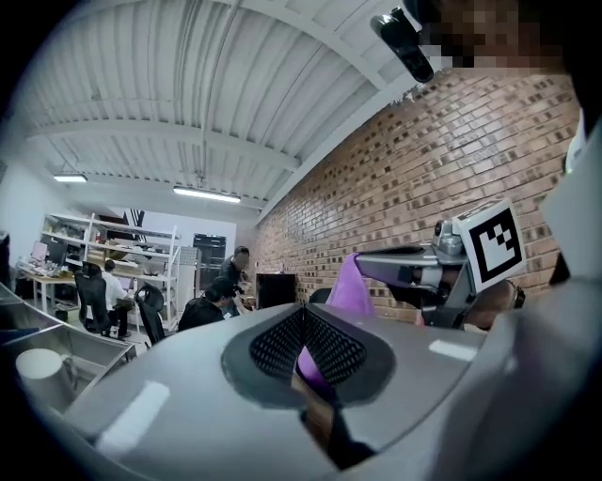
Estimate the distance between the camera and the spot at pixel (295, 342). In centimetres, please. Reply in plain English.
By my estimate, the spot at pixel (295, 342) is 9 centimetres from the camera.
What's the z-distance of the spot at pixel (386, 343) from the camera? In centimetres, please. Reply in plain English.
The camera is separated from the spot at pixel (386, 343) by 5 centimetres.
Need to know if the spot at pixel (360, 353) is further from the camera than the spot at pixel (293, 325). Reply YES or NO.
NO
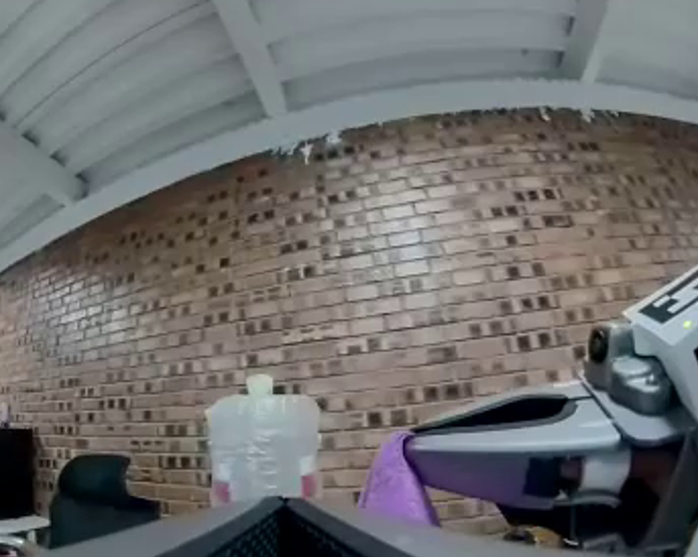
Estimate the distance between the camera and the spot at pixel (371, 555). In centimetres, please. Reply in plain English.
By my estimate, the spot at pixel (371, 555) is 6 centimetres from the camera.
What's the z-distance of the spot at pixel (312, 525) from the camera? In centimetres, please. Reply in plain English.
The camera is separated from the spot at pixel (312, 525) by 7 centimetres.
Need to know if the spot at pixel (367, 543) is further from the camera than the spot at pixel (538, 399). Reply YES or NO.
NO
